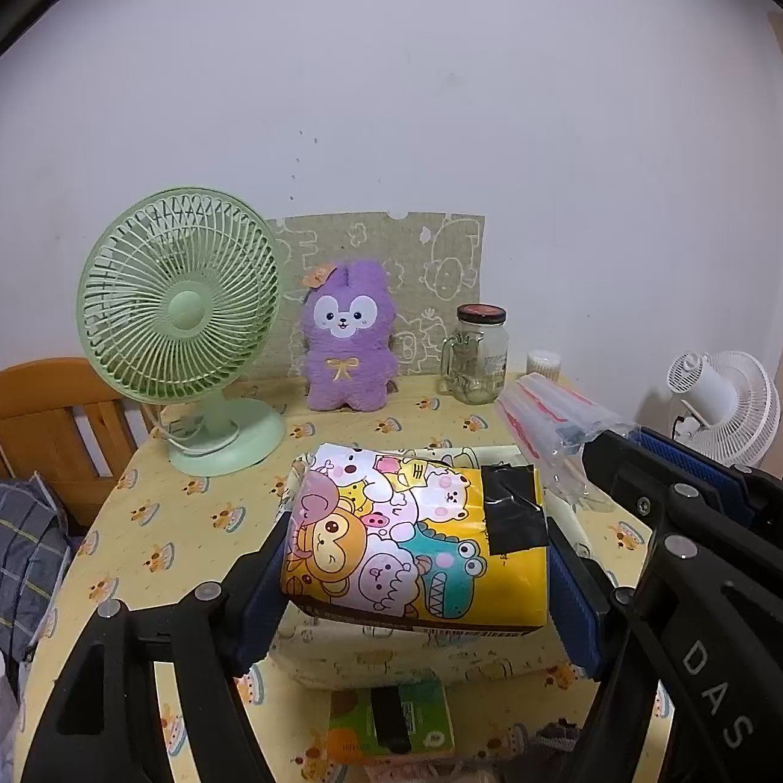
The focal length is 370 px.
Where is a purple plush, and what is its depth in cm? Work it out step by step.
Pixel: (349, 338)
Endpoints: (305, 338), (390, 334)
Size in pixels = sqrt((390 - 305)^2 + (338 - 334)^2) = 85 px
True size: about 12.3 cm
Distance = focal length * true size / size in pixels = 370 * 12.3 / 85 = 53.5 cm
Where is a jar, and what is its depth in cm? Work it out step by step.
Pixel: (479, 353)
Endpoints: (441, 351), (507, 356)
Size in pixels = sqrt((507 - 441)^2 + (356 - 351)^2) = 66 px
True size: about 9.9 cm
Distance = focal length * true size / size in pixels = 370 * 9.9 / 66 = 55.5 cm
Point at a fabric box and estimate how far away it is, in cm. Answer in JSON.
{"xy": [412, 660], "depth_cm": 16.9}
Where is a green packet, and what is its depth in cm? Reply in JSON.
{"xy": [391, 720], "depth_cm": 16.2}
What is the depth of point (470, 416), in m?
0.527
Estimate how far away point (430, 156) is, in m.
0.464
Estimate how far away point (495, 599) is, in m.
0.085
